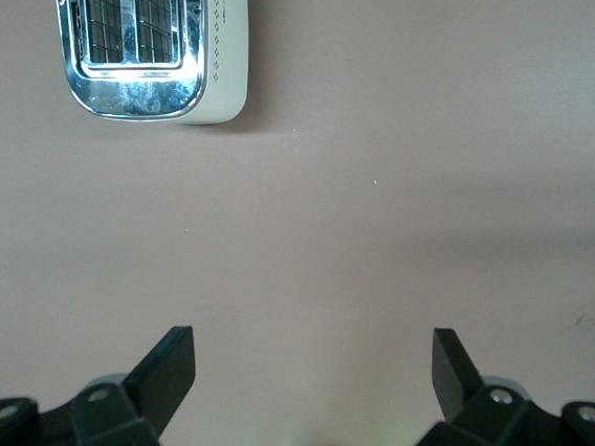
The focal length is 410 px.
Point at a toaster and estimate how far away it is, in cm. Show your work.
Position in the image: (154, 14)
Endpoints: (60, 33), (247, 33)
Span in the image = 247 − 60 = 187 px
Actual span ≈ 20.6 cm
Depth = focal length × actual span ÷ span in the image = 410 × 20.6 ÷ 187 = 45.2 cm
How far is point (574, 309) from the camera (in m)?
0.605
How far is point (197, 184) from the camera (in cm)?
61.0
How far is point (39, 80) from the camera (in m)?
0.598
